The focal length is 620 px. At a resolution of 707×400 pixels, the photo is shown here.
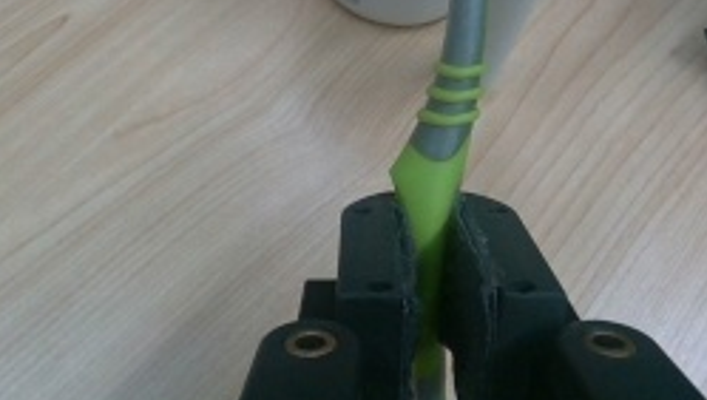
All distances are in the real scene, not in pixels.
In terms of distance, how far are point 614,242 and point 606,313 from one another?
0.092ft

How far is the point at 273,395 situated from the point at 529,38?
233mm

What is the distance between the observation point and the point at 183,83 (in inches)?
9.52

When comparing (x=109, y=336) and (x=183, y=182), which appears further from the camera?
(x=183, y=182)

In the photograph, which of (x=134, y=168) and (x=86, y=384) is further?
(x=134, y=168)

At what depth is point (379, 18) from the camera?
25.2 centimetres

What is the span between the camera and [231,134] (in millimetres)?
233

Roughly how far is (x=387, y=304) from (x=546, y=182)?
17.0 centimetres

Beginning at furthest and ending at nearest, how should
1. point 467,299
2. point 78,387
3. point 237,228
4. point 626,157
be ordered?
point 626,157, point 237,228, point 78,387, point 467,299

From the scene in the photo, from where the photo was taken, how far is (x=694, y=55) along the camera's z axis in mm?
264

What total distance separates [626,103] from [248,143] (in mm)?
153

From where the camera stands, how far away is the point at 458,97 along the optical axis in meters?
0.095

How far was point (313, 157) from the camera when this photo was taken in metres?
0.231

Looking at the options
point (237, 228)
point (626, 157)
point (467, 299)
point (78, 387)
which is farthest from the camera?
point (626, 157)

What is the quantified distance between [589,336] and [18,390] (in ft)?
0.594

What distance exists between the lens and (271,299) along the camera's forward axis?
20.6 centimetres

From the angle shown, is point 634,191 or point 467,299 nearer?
point 467,299

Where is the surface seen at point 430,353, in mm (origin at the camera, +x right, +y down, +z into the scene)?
(13, 26, 102)

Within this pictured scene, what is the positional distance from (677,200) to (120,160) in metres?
0.209

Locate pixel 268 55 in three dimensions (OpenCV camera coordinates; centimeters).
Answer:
(-3.4, -5.8, 25.0)

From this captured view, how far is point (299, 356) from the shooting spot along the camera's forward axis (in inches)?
2.77

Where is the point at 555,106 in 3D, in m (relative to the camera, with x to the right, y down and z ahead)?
(0.081, -0.038, 0.248)

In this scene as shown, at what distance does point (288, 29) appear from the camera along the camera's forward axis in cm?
25.6
